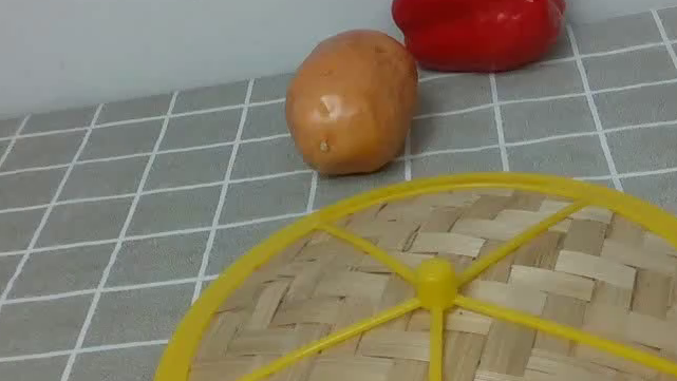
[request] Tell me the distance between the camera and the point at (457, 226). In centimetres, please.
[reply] Close to 37.7 centimetres.
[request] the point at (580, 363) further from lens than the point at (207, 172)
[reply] no
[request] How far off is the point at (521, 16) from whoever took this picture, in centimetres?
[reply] I'd estimate 50.2 centimetres.
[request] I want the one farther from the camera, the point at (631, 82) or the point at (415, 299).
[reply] The point at (631, 82) is the more distant one.
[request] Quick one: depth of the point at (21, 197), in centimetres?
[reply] Around 52.5 centimetres.
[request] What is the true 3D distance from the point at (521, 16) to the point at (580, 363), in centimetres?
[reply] Straight line: 24.8 centimetres.
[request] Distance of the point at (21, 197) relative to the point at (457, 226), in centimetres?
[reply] Roughly 26.5 centimetres.
